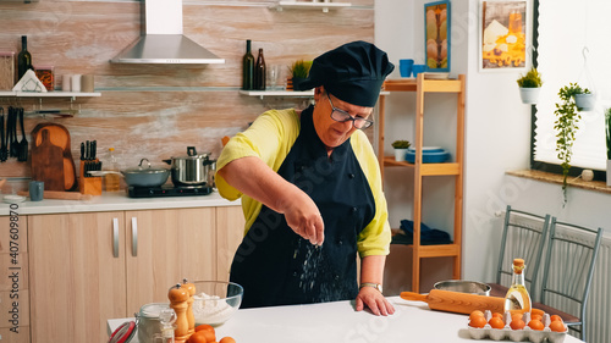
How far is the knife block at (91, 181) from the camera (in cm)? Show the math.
Edge pixels: (91, 159), (90, 195)
Actual span: about 21.1 cm
Span in the image = sqrt((91 - 90)^2 + (195 - 159)^2) = 36 px
Focal length: about 710 px
Depth = focal length * actual span / span in the image = 710 * 21.1 / 36 = 416.1 cm
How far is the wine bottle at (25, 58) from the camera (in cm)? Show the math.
Edge pixels: (21, 35), (21, 77)
Actual span: about 24.3 cm
Span in the image = 77 - 35 = 42 px
Depth = focal length * actual span / span in the image = 710 * 24.3 / 42 = 410.8 cm
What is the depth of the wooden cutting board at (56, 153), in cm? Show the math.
Edge pixels: (53, 123), (53, 191)
Actual span: about 40.2 cm
Span in the image = 191 - 123 = 68 px
Depth = focal length * actual span / span in the image = 710 * 40.2 / 68 = 419.7 cm
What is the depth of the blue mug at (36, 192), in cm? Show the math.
Edge pixels: (36, 180), (36, 201)
Actual span: about 11.4 cm
Span in the image = 201 - 180 = 21 px
Depth = focal length * actual span / span in the image = 710 * 11.4 / 21 = 385.4 cm
